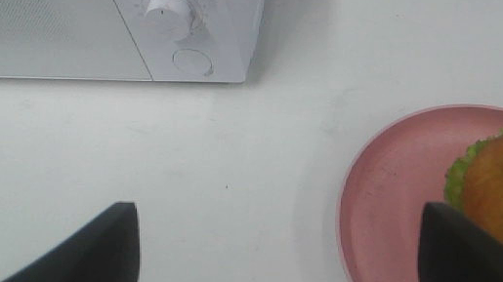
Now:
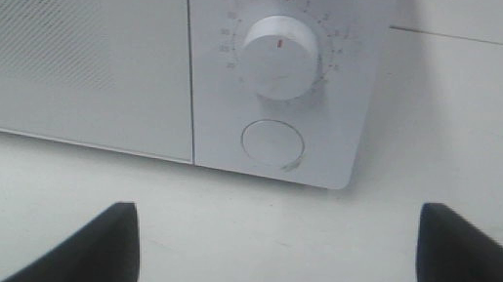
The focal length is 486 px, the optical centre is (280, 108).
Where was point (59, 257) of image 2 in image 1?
on the gripper
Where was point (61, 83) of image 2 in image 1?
[59, 45]
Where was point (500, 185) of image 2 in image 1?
[361, 59]
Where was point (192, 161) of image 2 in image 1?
[151, 79]
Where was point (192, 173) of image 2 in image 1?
[157, 84]
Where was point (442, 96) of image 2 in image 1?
out of view
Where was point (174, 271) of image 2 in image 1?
[148, 143]
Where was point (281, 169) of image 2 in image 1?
[204, 75]
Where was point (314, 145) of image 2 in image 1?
[216, 59]
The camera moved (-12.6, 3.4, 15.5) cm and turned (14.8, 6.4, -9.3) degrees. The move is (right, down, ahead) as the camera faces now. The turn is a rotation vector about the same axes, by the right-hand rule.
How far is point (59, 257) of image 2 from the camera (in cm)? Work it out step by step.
In image 1: it moves with the camera, so can't triangulate
Depth ~ 8.8 cm
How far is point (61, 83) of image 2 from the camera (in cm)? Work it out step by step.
In image 1: (59, 45)
Lens distortion: small
Corrected for the turn = (59, 45) rotated by (-14.8, -6.4, 9.3) degrees = (-4, 129)
Shift in x = -4 - 61 = -65 px
Pixels from centre = -4 - 280 = -284 px
Depth = (focal length * move right - pixels from centre * move ahead) / shift = (486 * (-12.6) - (-284) * 15.5) / (-65) = (-6123.6 - (-4402)) / (-65) = -1721.6 / (-65) = 26.5 cm
